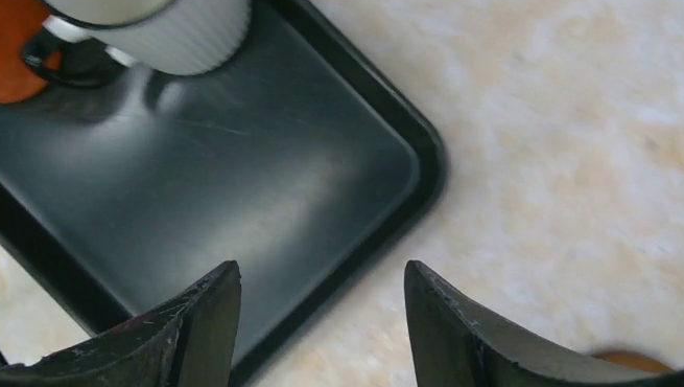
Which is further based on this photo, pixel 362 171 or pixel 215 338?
pixel 362 171

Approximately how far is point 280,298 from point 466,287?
0.397ft

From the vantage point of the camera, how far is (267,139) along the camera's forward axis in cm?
29.3

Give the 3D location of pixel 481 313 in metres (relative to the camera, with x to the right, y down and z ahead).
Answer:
(0.030, 0.026, 0.097)

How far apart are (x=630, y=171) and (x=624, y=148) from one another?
0.049 feet

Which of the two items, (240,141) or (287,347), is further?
(240,141)

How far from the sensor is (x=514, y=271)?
0.29 metres

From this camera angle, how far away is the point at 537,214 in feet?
0.95

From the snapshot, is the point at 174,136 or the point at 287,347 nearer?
the point at 287,347

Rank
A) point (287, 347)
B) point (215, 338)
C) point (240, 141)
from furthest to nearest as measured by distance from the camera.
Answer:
point (240, 141)
point (287, 347)
point (215, 338)

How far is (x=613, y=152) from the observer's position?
0.943 feet

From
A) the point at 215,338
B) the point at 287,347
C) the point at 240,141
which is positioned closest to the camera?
the point at 215,338

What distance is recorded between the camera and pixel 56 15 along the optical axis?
0.20 meters

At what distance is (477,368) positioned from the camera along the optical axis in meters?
0.08

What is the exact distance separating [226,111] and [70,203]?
4.81 inches

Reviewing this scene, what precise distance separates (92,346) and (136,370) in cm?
1.7

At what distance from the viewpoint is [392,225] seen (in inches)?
11.00

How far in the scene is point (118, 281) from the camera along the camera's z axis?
297mm

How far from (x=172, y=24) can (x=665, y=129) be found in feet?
0.97

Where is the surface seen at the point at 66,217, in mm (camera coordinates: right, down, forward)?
(-185, 16, 297)

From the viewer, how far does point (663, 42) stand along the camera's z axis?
0.938ft

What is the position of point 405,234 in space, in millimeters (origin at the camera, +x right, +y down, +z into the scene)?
(38, 25, 269)

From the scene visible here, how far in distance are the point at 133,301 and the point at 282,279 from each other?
102 millimetres
